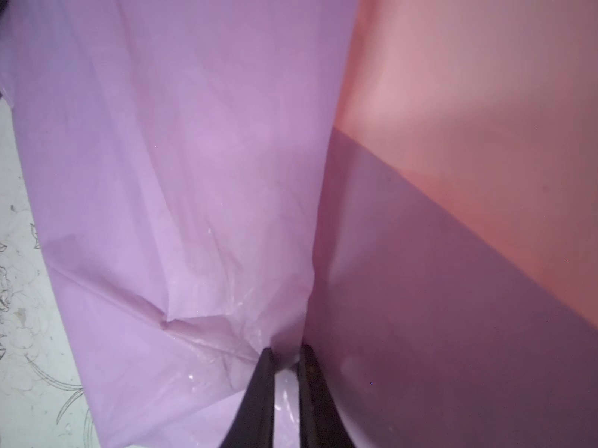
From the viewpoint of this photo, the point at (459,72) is 7.0 centimeters away.
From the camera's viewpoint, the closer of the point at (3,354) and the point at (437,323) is the point at (437,323).
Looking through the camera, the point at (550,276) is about 7.2 centimeters away.
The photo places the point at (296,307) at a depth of 9.4 centimeters.
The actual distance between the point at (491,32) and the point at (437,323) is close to 7.7 centimeters.
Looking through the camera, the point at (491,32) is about 6.7 centimeters away.
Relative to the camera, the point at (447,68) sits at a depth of 7.1 centimeters.
